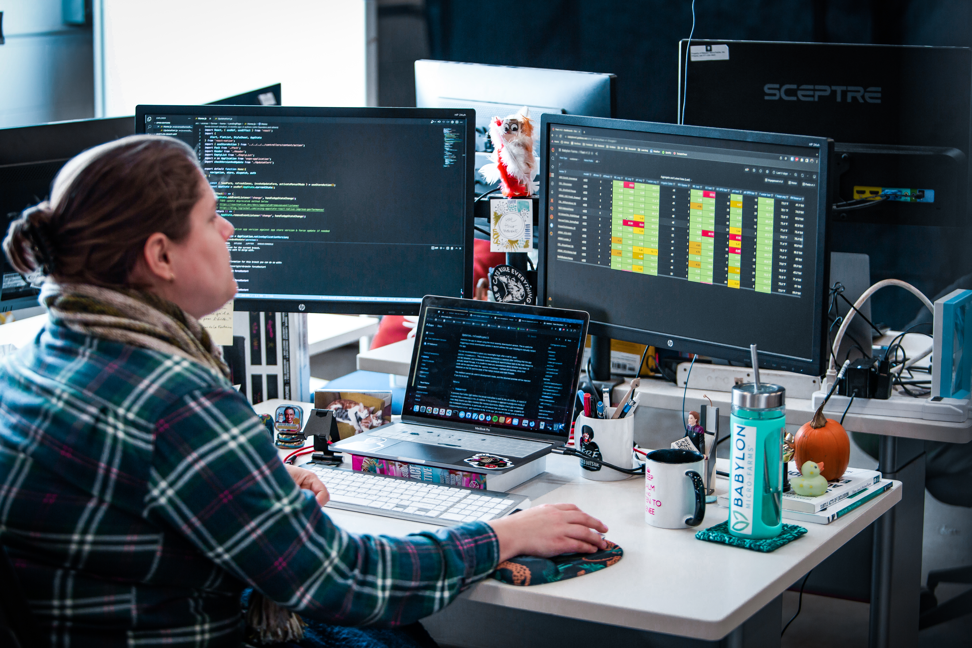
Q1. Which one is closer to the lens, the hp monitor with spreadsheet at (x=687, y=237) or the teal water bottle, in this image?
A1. teal water bottle

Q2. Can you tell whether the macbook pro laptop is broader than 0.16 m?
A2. Yes.

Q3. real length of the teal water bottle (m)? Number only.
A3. 0.24

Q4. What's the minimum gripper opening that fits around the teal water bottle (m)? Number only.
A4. 0.07

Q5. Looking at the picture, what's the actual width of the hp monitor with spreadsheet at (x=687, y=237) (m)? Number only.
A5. 0.44

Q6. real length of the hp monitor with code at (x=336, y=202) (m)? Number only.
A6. 0.56

